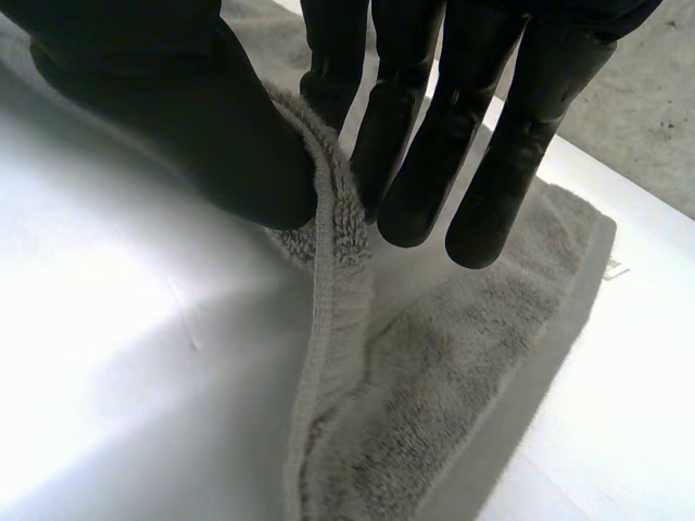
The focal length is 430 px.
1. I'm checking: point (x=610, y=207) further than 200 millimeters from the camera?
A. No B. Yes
B
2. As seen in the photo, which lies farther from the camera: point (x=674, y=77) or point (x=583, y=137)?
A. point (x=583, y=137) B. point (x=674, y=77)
A
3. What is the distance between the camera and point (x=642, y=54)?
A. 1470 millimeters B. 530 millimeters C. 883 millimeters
B
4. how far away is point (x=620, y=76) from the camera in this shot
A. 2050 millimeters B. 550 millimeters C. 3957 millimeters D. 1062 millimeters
B
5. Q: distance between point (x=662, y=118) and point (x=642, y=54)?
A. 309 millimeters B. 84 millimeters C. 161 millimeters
B
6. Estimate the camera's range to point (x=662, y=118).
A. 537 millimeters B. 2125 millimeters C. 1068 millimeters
A
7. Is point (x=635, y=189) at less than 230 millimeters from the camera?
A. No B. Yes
A
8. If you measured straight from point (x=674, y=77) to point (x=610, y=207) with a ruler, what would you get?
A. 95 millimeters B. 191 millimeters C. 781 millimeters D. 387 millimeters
B
